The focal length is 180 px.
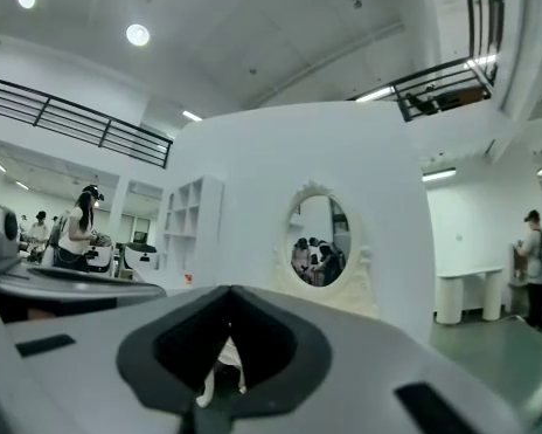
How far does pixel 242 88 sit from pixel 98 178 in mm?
4515

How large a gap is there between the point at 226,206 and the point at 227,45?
4.230 metres

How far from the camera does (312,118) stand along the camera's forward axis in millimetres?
1254

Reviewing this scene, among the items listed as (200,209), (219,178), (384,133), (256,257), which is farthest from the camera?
(219,178)

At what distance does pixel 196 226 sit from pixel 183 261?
2.218 ft

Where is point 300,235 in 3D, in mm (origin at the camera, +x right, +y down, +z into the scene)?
(198, 124, 1189)

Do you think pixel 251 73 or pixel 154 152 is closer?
pixel 154 152

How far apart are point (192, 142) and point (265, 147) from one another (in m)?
1.825

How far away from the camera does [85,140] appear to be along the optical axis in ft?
6.695

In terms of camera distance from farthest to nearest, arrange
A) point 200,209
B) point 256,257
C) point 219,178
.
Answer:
point 219,178, point 200,209, point 256,257

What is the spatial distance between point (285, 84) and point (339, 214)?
16.129 ft

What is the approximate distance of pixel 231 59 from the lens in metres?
3.364

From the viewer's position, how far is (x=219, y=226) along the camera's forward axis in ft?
5.634

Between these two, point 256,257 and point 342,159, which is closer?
point 342,159

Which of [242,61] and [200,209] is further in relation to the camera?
[242,61]

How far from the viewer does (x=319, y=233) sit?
111.5cm

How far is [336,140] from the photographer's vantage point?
1.109m

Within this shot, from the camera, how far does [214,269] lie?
5.378ft

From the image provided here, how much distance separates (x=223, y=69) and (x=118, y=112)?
295.2cm

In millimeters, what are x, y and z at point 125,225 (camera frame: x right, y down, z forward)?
(-4639, 387, 4500)

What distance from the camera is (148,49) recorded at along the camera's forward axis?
2416 mm

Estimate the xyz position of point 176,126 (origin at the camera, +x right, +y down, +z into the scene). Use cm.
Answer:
(-267.5, -262.1, 420.9)

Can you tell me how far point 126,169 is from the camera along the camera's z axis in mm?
2663
